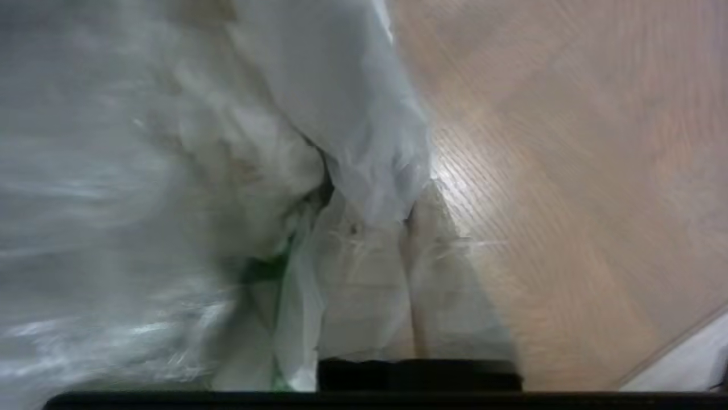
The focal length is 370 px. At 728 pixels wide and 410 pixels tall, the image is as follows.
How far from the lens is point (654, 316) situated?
2.004 ft
